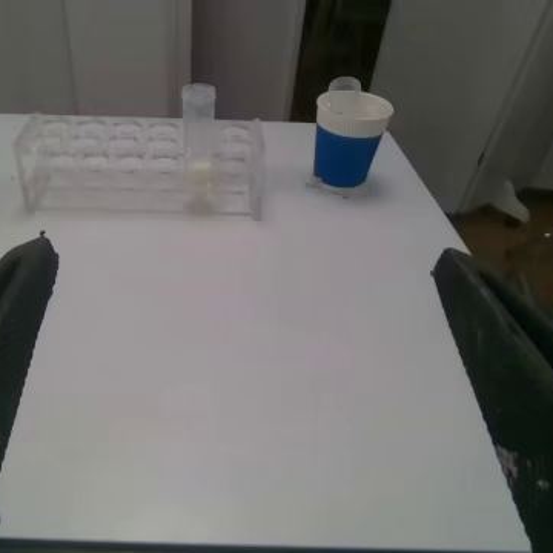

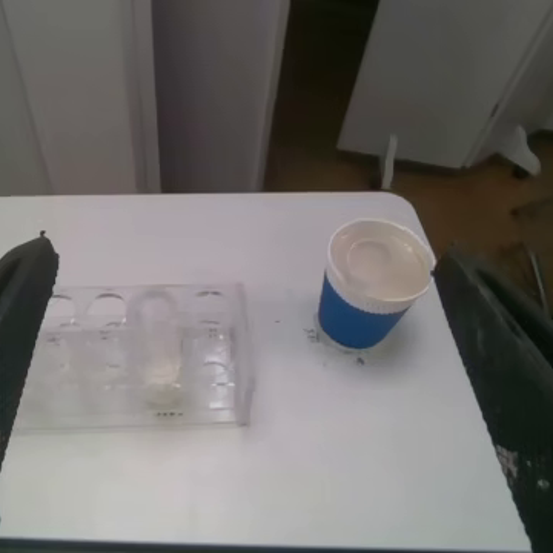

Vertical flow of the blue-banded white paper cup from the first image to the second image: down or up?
down
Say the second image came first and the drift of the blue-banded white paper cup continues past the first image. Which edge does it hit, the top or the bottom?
the top
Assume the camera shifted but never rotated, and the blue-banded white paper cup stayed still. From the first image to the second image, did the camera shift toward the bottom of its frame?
no
